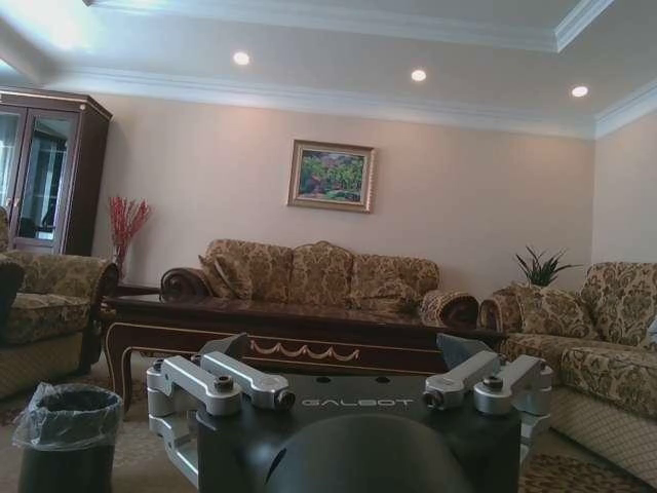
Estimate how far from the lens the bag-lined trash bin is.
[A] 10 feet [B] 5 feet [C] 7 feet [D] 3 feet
[D]
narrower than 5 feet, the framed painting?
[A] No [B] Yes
[B]
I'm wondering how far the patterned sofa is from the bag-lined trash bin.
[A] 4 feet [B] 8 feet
[B]
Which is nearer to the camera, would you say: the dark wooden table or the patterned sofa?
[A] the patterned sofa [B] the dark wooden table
[B]
